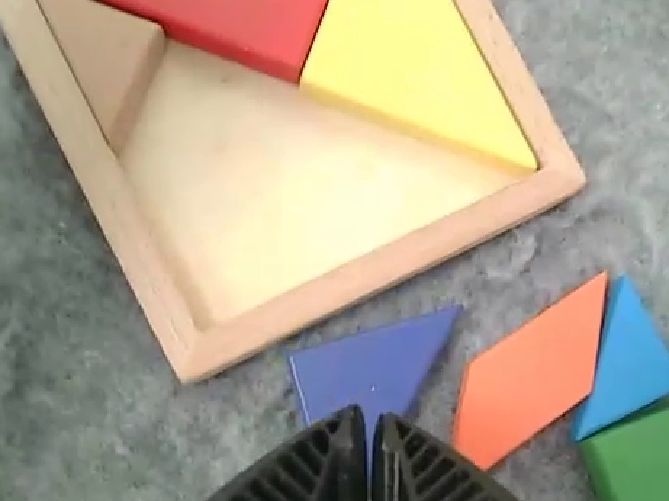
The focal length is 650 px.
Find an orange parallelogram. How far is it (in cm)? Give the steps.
Location: (534, 373)
Edges: (454, 434), (601, 326)
Apparent size = √((601 − 454)² + (434 − 326)²) = 182 px
Actual size ≈ 5.1 cm
Depth = focal length × actual size ÷ apparent size = 650 × 5.1 ÷ 182 = 18.2 cm
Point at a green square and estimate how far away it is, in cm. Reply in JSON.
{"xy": [659, 479], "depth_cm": 17.6}
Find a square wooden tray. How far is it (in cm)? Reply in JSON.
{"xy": [105, 180], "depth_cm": 16.3}
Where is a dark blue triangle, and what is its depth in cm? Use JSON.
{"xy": [373, 371], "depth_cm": 17.0}
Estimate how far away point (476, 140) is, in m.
0.182
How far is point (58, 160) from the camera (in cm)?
17.0
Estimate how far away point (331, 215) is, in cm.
17.9
